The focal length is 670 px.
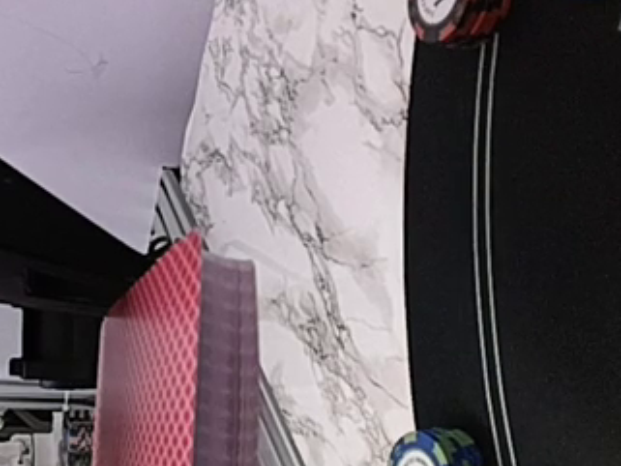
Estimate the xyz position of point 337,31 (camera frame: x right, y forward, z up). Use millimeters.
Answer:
(16, 338, 104)

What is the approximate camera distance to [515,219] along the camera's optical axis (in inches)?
8.47

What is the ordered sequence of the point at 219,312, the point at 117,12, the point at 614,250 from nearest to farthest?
1. the point at 219,312
2. the point at 614,250
3. the point at 117,12

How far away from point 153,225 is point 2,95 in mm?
218

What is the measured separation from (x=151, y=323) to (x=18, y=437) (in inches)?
53.32

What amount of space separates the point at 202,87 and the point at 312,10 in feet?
0.72

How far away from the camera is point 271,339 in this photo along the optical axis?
0.40 meters

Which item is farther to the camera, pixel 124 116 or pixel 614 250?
pixel 124 116

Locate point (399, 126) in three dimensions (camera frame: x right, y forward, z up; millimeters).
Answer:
(39, 285, 45)

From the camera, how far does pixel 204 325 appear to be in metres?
0.10

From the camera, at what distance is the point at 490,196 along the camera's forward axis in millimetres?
227

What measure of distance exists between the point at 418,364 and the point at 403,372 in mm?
15

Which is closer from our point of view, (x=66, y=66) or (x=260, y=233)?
(x=260, y=233)

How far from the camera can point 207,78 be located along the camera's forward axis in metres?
0.55

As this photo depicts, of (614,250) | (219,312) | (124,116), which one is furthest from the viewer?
(124,116)

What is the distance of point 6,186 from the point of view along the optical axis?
5.26 inches

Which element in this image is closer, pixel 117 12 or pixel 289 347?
pixel 289 347

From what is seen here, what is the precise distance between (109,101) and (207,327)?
571 mm

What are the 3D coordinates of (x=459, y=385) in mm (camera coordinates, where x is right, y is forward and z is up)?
(55, 234, -54)

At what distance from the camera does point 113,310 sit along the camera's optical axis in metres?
0.16

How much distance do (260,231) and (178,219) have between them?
0.21 metres

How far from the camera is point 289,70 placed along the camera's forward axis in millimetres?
395

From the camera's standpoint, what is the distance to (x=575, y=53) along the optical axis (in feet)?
0.62
